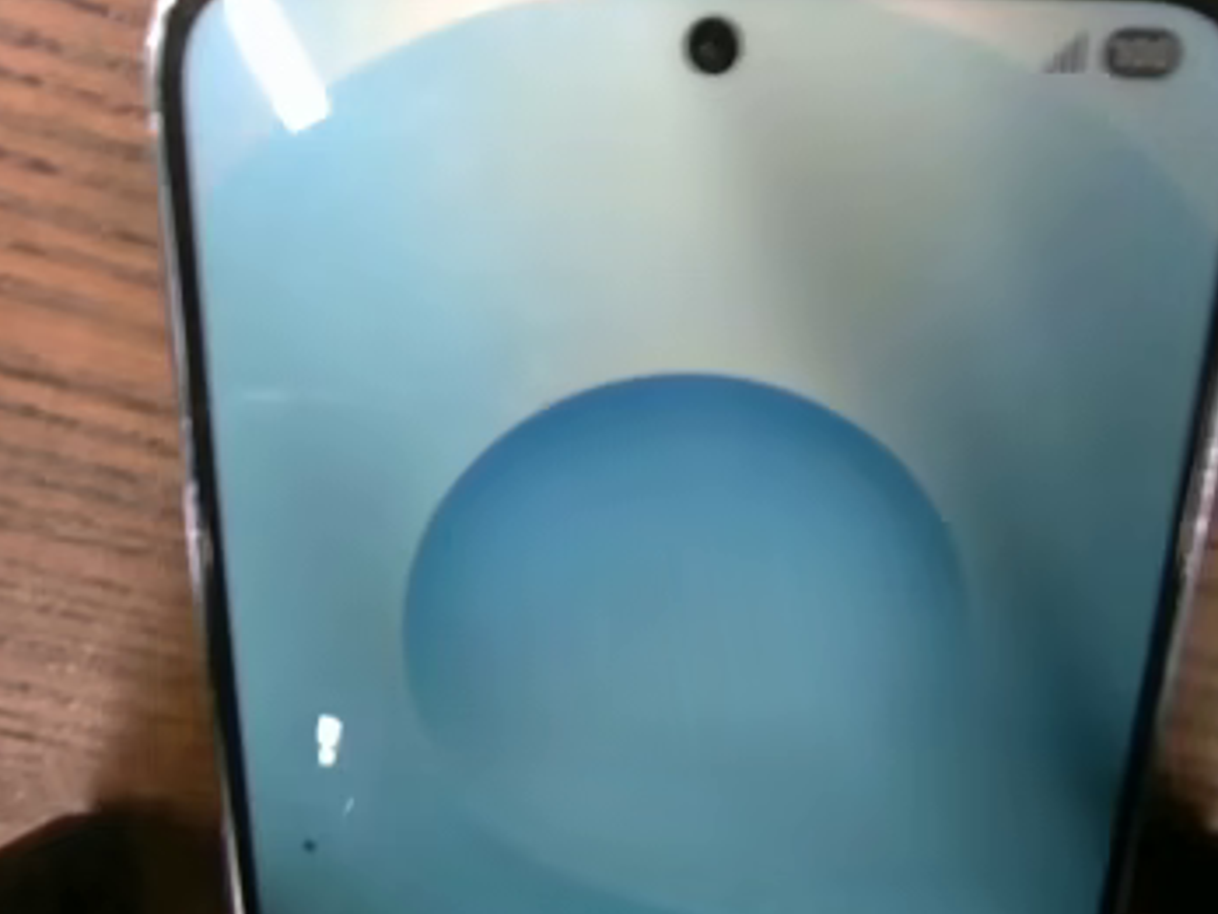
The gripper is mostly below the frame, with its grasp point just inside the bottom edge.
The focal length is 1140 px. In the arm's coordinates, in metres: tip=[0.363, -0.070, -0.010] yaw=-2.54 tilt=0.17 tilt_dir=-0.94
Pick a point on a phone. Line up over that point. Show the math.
Phone: pixel (712, 257)
Spot straight below the gripper: (652, 885)
Gap right in the picture ≈ 0.004 m
Gap up in the picture ≈ 0.052 m
Picture right, in the arm's axes = (cos(yaw), sin(yaw)) = (cos(-2.54), sin(-2.54)) = (-0.824, -0.566)
Picture up, in the arm's axes = (-sin(yaw), cos(yaw)) = (0.566, -0.824)
Move = gap right × picture right + gap up × picture up = 0.004 × (-0.824, -0.566) + 0.052 × (0.566, -0.824) = (0.026, -0.045) m
New position = tip + move = (0.363, -0.070) + (0.026, -0.045) = (0.389, -0.115) m
Distance to move = √(0.026² + (-0.045)²) = 0.052 m
Lined up before moving (within 0.02 m)? 0.052 ≥ 0.02, so no
